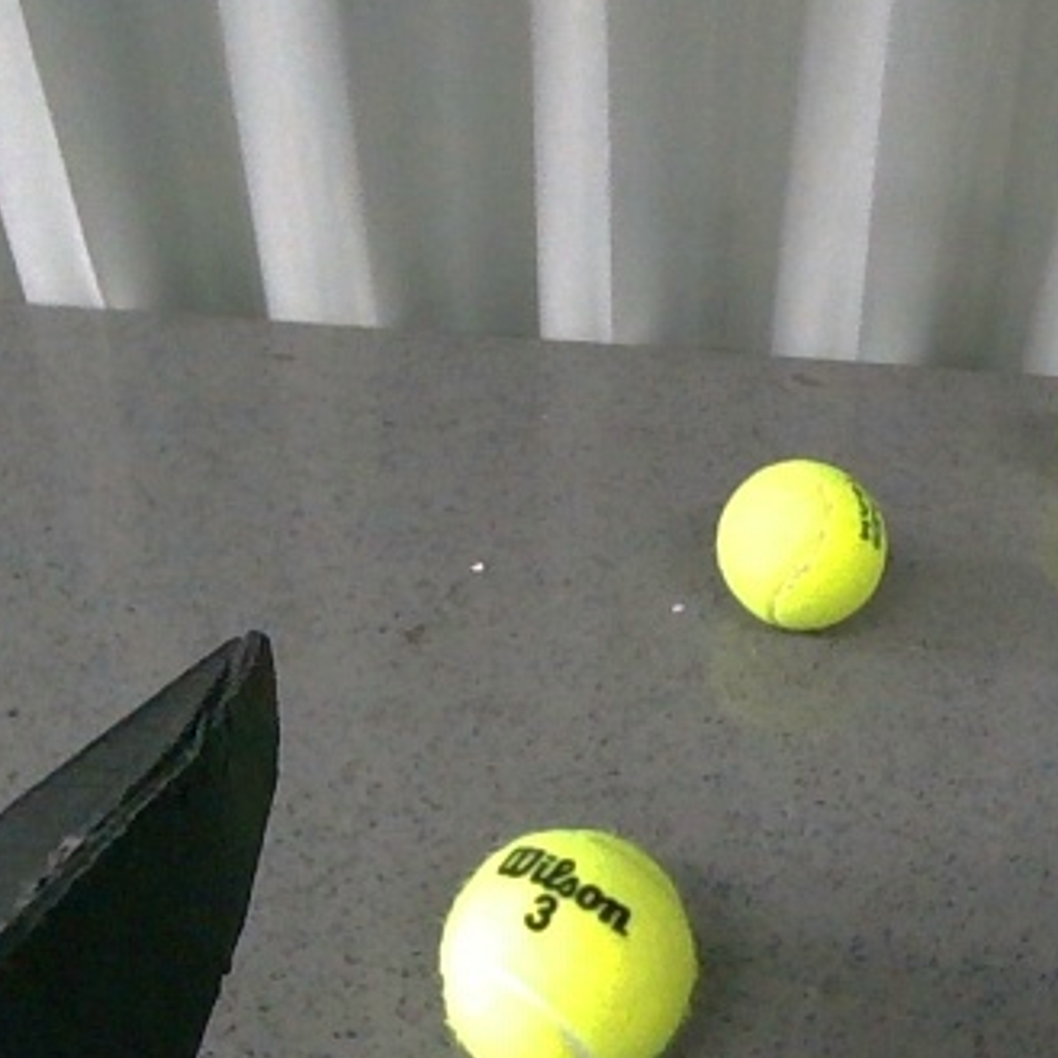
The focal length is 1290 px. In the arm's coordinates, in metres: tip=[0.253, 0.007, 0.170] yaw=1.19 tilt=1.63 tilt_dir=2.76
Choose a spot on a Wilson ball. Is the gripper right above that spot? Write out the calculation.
Wilson ball: pixel (567, 959)
Where the gripper would land: below the image
Gap right in the image ≈ -0.031 m
Gap up in the image ≈ 0.144 m
Image right, in the arm's axes = (cos(yaw), sin(yaw)) = (cos(1.19), sin(1.19)) = (0.372, 0.928)
Image up, in the arm's axes = (-sin(yaw), cos(yaw)) = (-0.928, 0.372)
Move = gap right × image right + gap up × image up = -0.031 × (0.372, 0.928) + 0.144 × (-0.928, 0.372) = (-0.145, 0.025) m
New position = tip + move = (0.253, 0.007) + (-0.145, 0.025) = (0.108, 0.032) m
Length of the move = √((-0.145)² + 0.025²) = 0.147 m
Lined up (within 0.02 m)? 0.147 ≥ 0.02, so no
